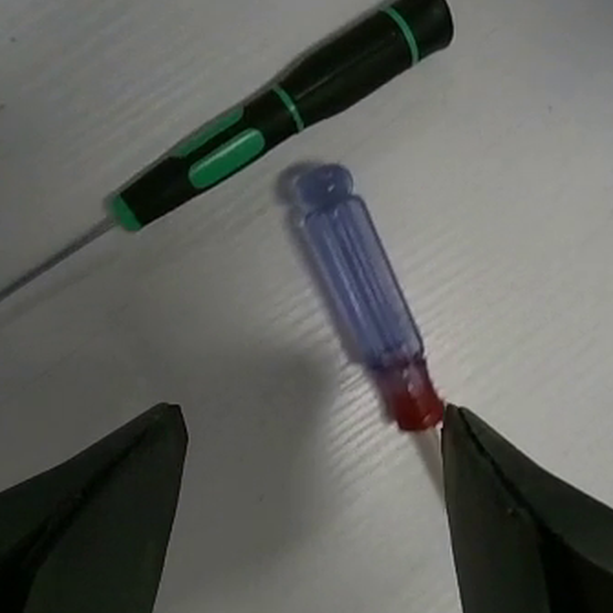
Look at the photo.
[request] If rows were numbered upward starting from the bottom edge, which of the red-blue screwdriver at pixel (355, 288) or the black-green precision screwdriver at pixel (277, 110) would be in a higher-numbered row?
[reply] The black-green precision screwdriver
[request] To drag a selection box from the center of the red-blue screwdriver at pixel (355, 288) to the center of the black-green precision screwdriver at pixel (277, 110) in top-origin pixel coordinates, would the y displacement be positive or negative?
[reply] Negative
